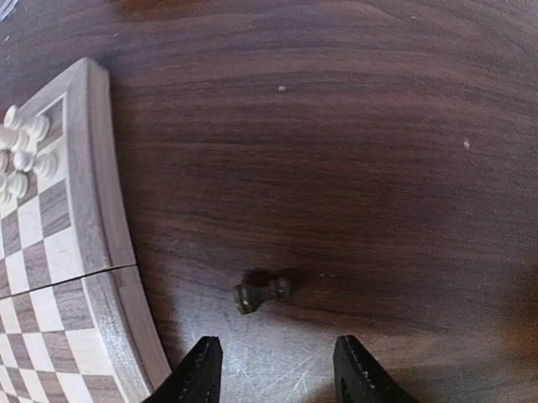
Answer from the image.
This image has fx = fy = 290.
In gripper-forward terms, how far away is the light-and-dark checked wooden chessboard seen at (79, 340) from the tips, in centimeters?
roughly 2.0 centimeters
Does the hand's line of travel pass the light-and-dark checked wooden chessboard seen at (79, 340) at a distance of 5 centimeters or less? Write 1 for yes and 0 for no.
0
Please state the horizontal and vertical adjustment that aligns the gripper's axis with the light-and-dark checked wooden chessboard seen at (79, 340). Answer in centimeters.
11.6 centimeters left, 4.0 centimeters down
